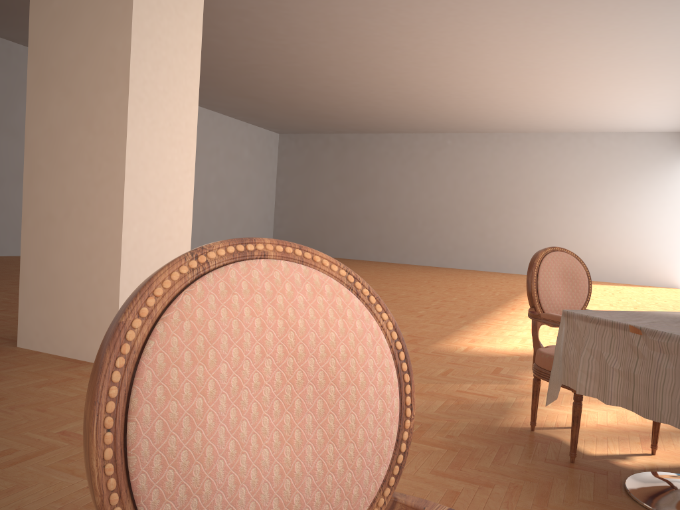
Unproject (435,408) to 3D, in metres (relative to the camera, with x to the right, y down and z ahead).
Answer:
(0.53, 0.80, 3.23)

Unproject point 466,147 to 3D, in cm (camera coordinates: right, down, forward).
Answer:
(372, -336, 1730)

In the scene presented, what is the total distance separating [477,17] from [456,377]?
603 centimetres

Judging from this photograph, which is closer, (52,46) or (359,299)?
(359,299)

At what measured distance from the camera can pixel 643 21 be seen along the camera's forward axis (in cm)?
793

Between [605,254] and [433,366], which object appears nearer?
[433,366]

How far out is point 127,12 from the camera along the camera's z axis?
139 inches

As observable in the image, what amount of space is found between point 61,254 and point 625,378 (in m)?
3.33

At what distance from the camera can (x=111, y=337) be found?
57 cm

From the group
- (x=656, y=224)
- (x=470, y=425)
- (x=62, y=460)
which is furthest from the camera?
(x=656, y=224)

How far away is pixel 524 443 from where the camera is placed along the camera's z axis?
277cm

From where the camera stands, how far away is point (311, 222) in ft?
63.8

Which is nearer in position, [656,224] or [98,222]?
[98,222]

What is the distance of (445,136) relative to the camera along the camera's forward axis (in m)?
17.6

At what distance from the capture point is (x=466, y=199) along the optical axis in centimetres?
1734

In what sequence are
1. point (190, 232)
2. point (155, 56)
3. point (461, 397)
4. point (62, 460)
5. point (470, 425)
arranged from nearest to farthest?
1. point (62, 460)
2. point (470, 425)
3. point (461, 397)
4. point (155, 56)
5. point (190, 232)

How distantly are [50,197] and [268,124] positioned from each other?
48.6 feet

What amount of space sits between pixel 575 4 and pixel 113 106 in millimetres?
6322

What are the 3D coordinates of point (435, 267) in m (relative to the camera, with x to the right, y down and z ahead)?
(2.83, 0.15, 17.49)

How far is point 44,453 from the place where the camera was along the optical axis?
229 cm

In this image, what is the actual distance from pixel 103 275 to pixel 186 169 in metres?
0.94

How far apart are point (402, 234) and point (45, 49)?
48.8 ft

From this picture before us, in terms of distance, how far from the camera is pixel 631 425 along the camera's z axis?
10.4ft
